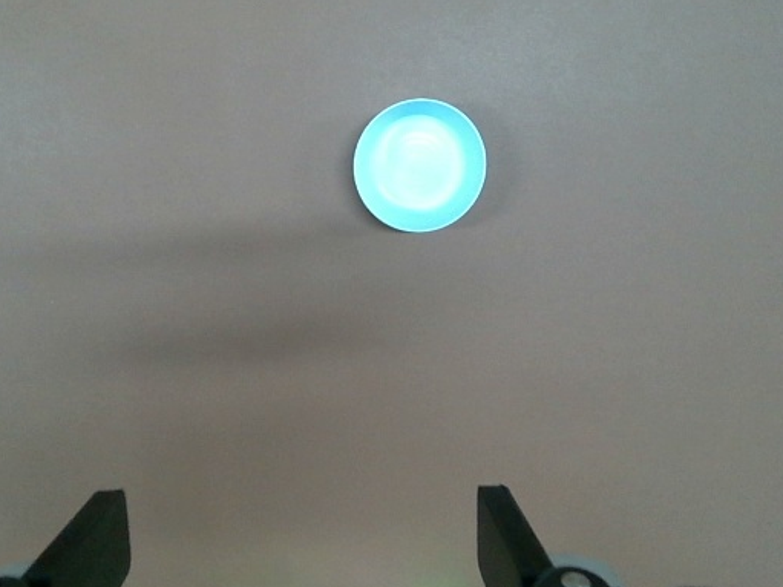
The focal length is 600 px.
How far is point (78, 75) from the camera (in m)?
0.583
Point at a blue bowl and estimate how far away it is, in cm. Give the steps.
Pixel: (419, 164)
Edge pixels: (419, 98), (419, 232)
Span in pixels = 232 - 98 = 134 px
Real span: about 12.3 cm
Distance = focal length * real span / span in pixels = 600 * 12.3 / 134 = 55.1 cm
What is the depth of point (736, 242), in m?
0.566
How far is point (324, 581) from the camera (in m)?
0.691
